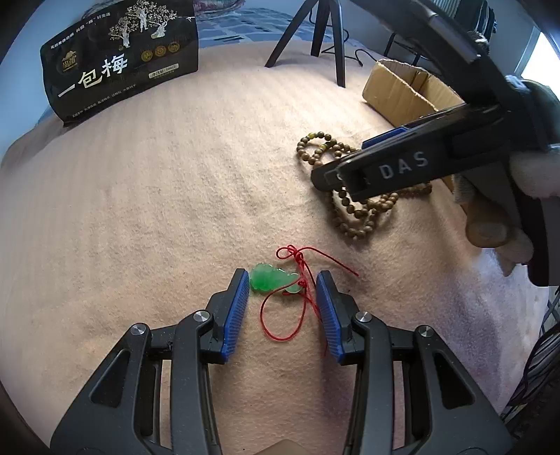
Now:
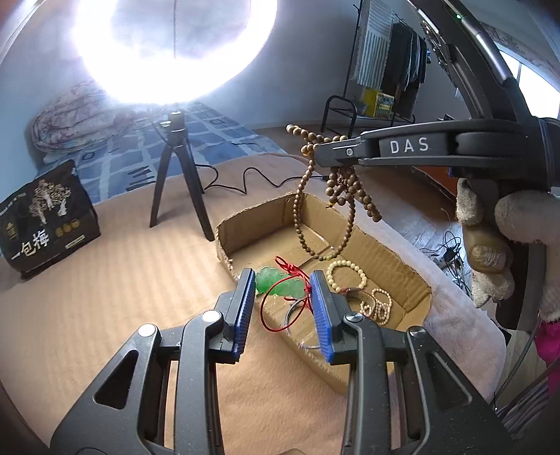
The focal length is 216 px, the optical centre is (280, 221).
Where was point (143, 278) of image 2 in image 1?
[277, 96]
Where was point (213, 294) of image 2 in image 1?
[367, 122]
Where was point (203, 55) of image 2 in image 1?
out of view
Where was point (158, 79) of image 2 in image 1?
out of view
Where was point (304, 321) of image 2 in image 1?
hidden
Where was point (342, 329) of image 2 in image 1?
on the gripper
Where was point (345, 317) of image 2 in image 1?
on the gripper
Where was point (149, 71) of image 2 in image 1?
out of view
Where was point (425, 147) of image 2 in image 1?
on the gripper
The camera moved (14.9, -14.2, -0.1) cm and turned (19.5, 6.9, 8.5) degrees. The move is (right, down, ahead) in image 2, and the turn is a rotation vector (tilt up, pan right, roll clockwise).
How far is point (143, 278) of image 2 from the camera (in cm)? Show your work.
Match in image 1: (277, 96)
Lens distortion: too large to triangulate
Depth ≈ 25.7 cm
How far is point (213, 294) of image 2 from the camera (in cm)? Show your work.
Match in image 1: (367, 122)
Lens distortion: too large to triangulate
Depth ≈ 26.2 cm
